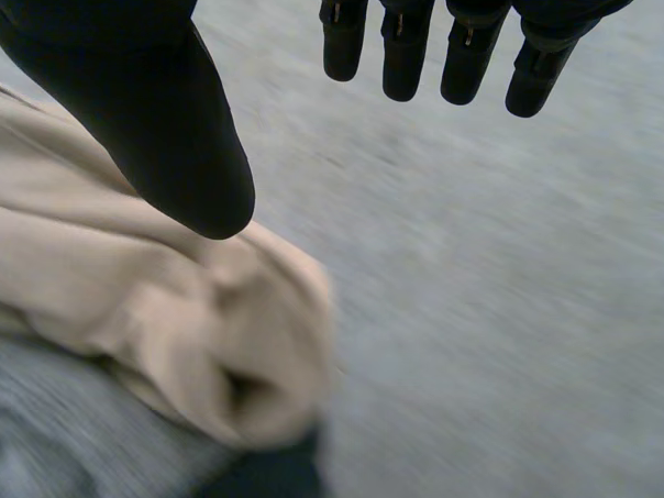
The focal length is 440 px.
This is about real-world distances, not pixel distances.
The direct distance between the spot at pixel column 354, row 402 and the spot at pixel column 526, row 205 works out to 411 mm.
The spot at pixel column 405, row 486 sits 768 mm from the camera.
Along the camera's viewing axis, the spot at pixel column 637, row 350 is 700 mm out.
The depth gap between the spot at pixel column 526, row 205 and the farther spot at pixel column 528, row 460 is 123 mm.
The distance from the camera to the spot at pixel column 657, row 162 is 618 mm.
